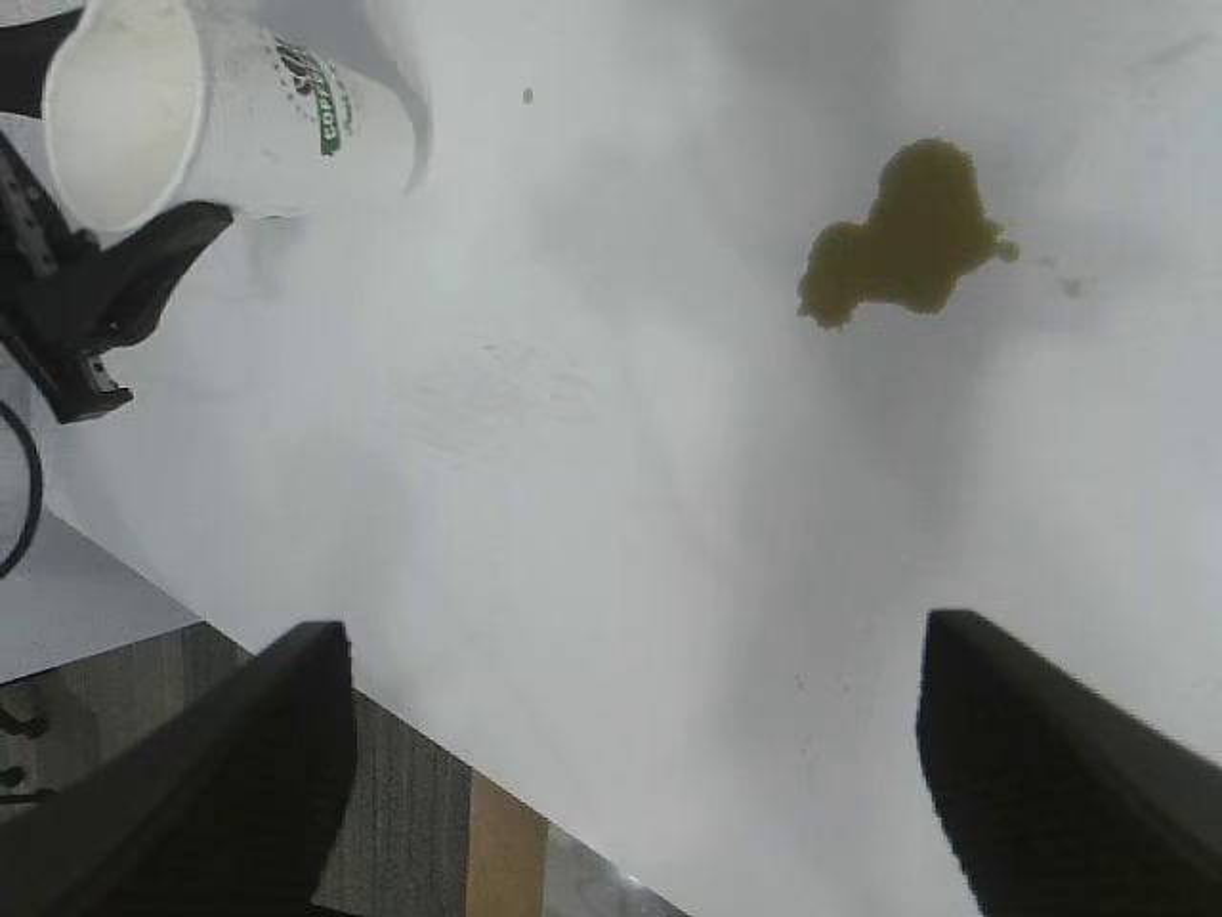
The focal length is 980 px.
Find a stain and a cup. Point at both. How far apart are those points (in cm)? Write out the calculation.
Stain: pixel (902, 234), depth ≈ 30.7 cm
Cup: pixel (212, 125), depth ≈ 31.4 cm
Offset across the image ≈ 22.0 cm
Depth offset = 31.4 - 30.7 = 0.7 cm
Straight-line distance = √(offset across the image² + depth offset²) = √(22.0² + 0.7²) = 22.0 cm
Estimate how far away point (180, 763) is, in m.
0.086
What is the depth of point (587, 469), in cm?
40.6
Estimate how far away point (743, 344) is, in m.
0.351
